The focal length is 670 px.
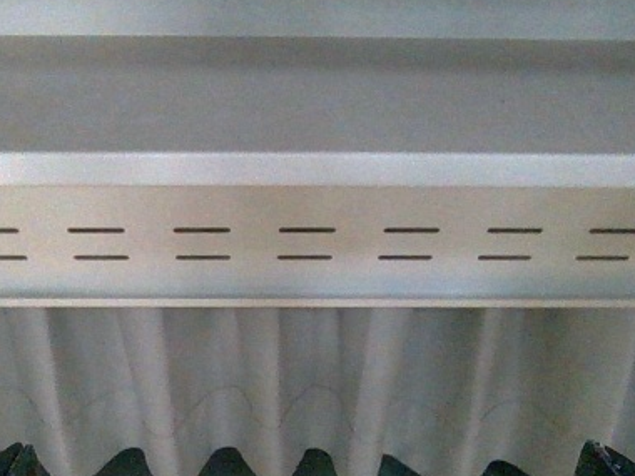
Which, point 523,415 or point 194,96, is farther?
point 523,415

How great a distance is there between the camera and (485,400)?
2.459 feet

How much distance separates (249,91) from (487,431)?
524mm

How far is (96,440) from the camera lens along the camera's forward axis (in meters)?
0.740

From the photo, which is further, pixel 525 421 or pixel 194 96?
pixel 525 421

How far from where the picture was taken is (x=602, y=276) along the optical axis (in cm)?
65.8

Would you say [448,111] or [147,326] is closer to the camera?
[448,111]

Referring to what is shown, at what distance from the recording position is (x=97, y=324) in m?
0.694

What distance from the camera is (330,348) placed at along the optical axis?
696 millimetres

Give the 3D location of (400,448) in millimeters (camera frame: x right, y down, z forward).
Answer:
(99, 254, 798)

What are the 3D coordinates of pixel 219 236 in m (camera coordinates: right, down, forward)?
(-0.085, -0.001, 0.573)

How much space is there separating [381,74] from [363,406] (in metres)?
0.359

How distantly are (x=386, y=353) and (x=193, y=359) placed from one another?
0.676 feet

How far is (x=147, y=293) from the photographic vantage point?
612 millimetres

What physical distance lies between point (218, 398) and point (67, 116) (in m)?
0.437

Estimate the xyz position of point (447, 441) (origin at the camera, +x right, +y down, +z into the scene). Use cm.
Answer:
(14.7, 23.3, 76.4)

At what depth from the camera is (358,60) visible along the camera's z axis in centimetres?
50.4

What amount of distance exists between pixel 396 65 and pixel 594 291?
32.1 cm

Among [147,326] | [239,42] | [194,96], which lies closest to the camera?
[194,96]

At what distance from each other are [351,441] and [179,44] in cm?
45.1

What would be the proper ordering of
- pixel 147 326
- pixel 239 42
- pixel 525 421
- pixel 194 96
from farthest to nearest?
pixel 525 421, pixel 147 326, pixel 239 42, pixel 194 96

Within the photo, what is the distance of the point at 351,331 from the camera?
679 millimetres

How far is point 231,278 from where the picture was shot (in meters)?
0.607
